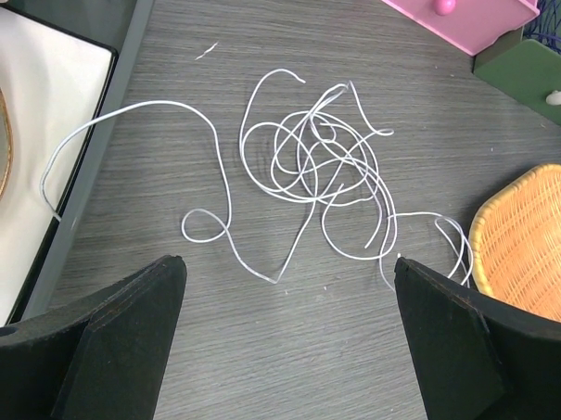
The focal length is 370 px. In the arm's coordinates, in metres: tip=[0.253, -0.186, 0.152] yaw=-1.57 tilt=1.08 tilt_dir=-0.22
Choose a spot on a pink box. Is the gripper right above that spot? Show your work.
Pink box: at (470, 23)
Going straight down, the gripper lands at: (224, 273)
Offset right in the picture ≈ 0.228 m
Offset up in the picture ≈ 0.245 m
Picture right, in the arm's axes = (cos(yaw), sin(yaw)) = (cos(-1.57), sin(-1.57)) = (0.001, -1.000)
Picture up, in the arm's axes = (-sin(yaw), cos(yaw)) = (1.000, 0.001)
Move = offset right × picture right + offset up × picture up = 0.228 × (0.001, -1.000) + 0.245 × (1.000, 0.001) = (0.245, -0.228) m
Target = tip + move = (0.253, -0.186) + (0.245, -0.228) = (0.498, -0.414) m
Length of the move = √(0.245² + (-0.228)²) = 0.335 m
Lined up (within 0.02 m)? 0.335 ≥ 0.02, so no
